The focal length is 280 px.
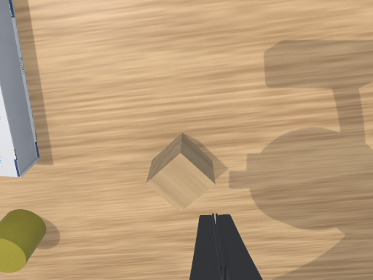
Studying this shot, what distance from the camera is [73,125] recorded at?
0.203m

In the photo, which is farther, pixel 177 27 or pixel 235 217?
pixel 235 217

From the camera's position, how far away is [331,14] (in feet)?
0.556

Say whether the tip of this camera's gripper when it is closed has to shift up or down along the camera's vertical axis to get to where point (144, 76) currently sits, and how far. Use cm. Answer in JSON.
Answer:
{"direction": "up", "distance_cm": 8.0}

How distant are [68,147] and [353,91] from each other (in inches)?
8.19

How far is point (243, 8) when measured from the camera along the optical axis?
0.555ft

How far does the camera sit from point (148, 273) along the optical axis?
0.870 ft

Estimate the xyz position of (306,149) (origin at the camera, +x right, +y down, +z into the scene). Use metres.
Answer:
(0.090, 0.007, 0.208)

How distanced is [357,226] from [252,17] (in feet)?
0.639

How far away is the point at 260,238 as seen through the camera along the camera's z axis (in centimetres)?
24.5

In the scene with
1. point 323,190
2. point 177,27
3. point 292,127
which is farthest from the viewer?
point 323,190

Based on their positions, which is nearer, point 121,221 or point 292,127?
point 292,127

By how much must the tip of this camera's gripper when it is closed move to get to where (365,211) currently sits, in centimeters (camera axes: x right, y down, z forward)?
(13.8, 2.2, 11.2)

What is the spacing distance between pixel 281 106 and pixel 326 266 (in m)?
0.167

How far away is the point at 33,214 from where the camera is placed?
23.5 cm

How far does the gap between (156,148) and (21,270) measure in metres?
0.190

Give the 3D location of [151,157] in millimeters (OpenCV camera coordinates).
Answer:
(-27, 13, 213)

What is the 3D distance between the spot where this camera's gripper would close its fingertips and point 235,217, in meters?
0.124

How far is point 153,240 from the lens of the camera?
0.814 feet

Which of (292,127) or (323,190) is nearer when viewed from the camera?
(292,127)

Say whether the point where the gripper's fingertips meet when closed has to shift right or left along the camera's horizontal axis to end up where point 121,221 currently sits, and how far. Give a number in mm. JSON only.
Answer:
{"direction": "left", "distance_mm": 69}

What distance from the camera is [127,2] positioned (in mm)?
169

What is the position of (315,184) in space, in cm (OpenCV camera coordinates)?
(10.3, 3.6, 22.1)

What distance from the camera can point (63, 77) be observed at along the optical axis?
0.189 metres

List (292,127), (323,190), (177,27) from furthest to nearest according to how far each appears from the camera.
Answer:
1. (323,190)
2. (292,127)
3. (177,27)

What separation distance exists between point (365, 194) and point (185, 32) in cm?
19.0

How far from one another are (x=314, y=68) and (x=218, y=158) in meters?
0.091
